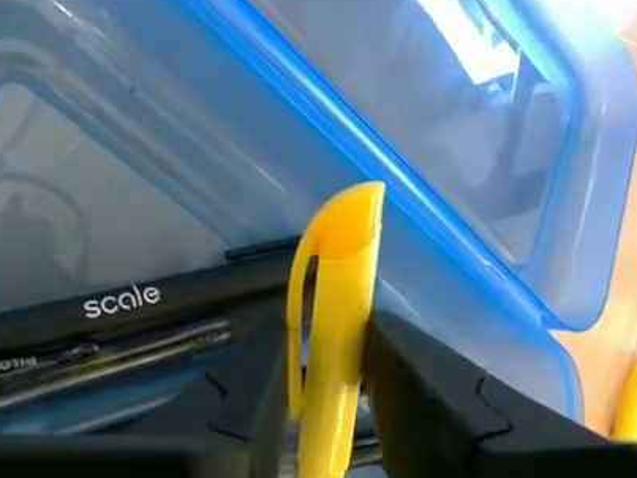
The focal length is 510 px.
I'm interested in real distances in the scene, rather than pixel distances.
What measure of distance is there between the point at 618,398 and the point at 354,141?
184mm

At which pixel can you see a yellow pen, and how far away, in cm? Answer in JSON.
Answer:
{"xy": [327, 290], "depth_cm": 9.9}

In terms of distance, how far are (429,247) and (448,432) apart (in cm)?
12.4

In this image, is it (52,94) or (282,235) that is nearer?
(52,94)

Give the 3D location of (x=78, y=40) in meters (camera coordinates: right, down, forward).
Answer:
(-0.059, -0.049, 0.120)

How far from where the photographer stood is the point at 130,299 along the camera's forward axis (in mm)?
118

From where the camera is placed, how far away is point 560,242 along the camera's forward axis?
0.228 metres

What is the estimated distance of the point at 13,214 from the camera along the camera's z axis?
111 mm

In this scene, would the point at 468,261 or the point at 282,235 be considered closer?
the point at 282,235

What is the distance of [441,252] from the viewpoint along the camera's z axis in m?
0.188

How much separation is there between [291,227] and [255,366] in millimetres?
80

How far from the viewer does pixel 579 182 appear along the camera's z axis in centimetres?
23.8

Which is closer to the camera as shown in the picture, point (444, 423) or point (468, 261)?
point (444, 423)

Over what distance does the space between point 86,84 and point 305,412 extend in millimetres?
93

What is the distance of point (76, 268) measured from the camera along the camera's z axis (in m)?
0.118

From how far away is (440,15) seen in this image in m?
0.194

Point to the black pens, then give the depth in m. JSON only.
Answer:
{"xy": [68, 323], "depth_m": 0.109}

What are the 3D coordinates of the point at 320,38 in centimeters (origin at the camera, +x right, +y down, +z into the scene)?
(0.0, -6.3, 16.2)

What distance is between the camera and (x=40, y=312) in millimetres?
107
